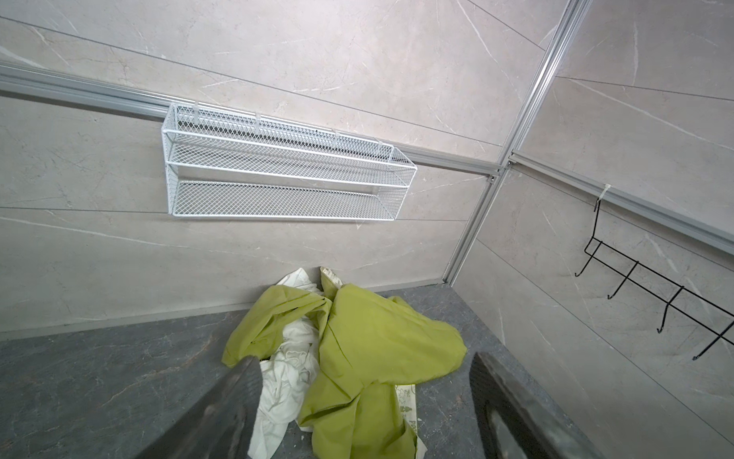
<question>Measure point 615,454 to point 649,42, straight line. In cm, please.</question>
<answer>87.2 centimeters.</answer>
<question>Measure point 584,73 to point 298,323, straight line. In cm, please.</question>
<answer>91.2 centimeters.</answer>
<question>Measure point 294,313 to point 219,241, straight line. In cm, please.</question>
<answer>22.5 centimeters.</answer>
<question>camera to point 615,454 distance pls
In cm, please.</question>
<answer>63.9 centimeters.</answer>
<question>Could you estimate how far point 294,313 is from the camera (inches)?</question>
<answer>21.3 inches.</answer>
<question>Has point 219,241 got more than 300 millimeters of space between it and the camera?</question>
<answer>Yes.</answer>
